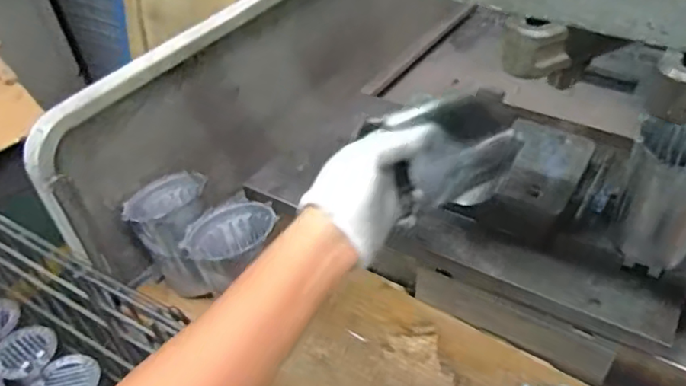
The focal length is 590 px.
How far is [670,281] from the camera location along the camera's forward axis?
511 mm

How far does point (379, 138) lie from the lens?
0.424 m

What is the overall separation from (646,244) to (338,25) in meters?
0.579

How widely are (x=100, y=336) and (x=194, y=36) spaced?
406 mm

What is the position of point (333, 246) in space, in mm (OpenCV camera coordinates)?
(-6, 38, 406)

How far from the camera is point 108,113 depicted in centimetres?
61.3

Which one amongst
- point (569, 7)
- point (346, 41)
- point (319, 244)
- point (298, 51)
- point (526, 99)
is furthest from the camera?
point (526, 99)

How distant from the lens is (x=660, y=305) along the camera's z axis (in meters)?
0.512

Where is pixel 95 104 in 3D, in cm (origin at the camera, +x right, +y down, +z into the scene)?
(-23.8, -8.3, 59.2)

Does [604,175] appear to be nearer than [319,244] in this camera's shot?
No

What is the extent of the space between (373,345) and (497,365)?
0.432ft

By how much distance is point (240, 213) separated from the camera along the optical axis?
64.1cm

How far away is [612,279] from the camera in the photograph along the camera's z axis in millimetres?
543

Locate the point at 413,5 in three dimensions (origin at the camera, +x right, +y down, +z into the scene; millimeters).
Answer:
(134, -346, 1124)

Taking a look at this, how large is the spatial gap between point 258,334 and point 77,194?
0.312m

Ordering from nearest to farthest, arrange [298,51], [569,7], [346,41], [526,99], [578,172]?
[569,7], [578,172], [298,51], [346,41], [526,99]

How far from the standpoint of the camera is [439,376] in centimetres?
57.7

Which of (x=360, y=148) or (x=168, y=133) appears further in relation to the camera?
(x=168, y=133)

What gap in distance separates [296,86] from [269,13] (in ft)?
0.447

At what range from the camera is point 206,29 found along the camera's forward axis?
67.5cm

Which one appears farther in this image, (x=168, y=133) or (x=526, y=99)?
(x=526, y=99)

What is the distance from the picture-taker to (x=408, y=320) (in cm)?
61.8

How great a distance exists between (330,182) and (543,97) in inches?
30.93
